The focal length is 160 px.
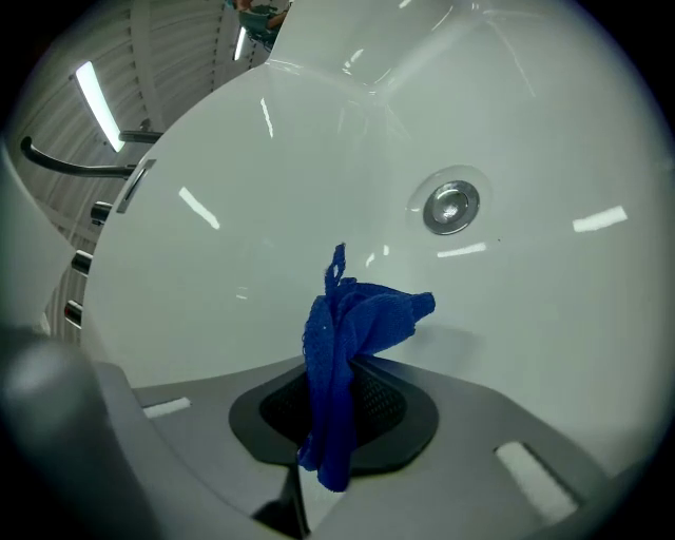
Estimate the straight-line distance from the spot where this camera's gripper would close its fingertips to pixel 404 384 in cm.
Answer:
6.0

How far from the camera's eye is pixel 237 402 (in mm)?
46

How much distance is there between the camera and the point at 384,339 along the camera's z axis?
95mm

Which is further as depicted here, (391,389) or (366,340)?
(366,340)

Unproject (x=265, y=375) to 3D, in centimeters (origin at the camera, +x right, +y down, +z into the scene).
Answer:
(-3.5, 5.0, 6.6)

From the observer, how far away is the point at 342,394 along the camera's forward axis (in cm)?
7.8

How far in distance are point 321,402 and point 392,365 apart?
45 mm

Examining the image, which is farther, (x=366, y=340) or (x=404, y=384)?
(x=366, y=340)

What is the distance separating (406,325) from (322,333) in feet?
0.184

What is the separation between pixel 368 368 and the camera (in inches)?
2.91

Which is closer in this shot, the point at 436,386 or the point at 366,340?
the point at 436,386

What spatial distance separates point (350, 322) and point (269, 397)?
2.16 inches

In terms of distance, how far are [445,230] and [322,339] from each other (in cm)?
16.0

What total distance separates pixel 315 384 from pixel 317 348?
2.1 cm

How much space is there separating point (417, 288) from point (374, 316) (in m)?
0.099

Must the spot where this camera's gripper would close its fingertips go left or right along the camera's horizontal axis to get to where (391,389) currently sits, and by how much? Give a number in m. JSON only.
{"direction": "right", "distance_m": 0.030}

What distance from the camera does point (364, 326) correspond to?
0.298 feet

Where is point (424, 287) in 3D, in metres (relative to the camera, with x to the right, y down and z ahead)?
(0.093, 0.015, 0.160)

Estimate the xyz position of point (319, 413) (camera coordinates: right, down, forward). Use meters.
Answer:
(-0.011, 0.081, 0.074)

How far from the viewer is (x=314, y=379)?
75 millimetres

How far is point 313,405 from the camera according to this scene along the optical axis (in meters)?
0.075

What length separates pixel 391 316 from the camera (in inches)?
3.80

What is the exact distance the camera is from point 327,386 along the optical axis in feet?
0.252

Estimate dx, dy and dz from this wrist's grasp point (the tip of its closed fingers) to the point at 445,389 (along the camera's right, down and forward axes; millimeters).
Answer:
(53, -4, -55)
